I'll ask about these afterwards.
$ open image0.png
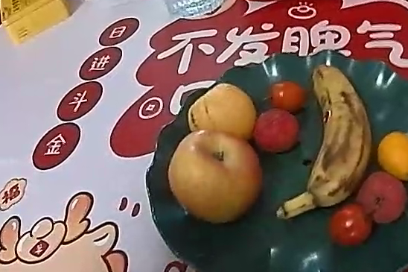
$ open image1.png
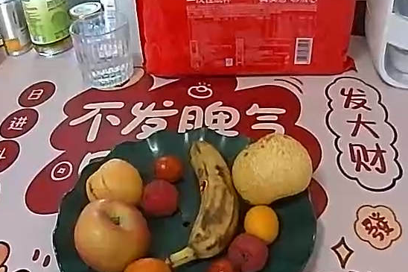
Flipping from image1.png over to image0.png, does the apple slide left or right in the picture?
Right

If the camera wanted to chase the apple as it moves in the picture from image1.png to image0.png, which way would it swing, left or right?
Right

